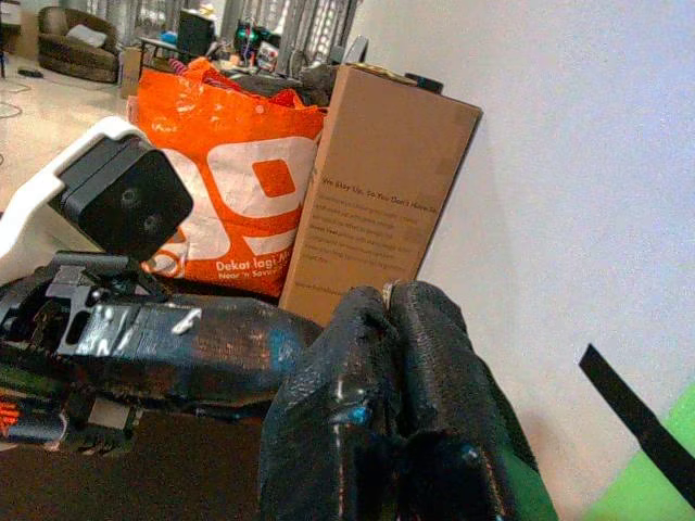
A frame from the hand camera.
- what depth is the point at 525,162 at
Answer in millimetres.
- 412 mm, roughly.
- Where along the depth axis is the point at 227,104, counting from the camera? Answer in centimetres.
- It's roughly 63.8 cm from the lens.
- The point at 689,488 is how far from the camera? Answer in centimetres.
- 20.2 cm, roughly.
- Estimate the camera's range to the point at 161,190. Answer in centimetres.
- Around 16.2 cm.
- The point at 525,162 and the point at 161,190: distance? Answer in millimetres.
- approx 351 mm
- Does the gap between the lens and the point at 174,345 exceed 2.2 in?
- Yes.
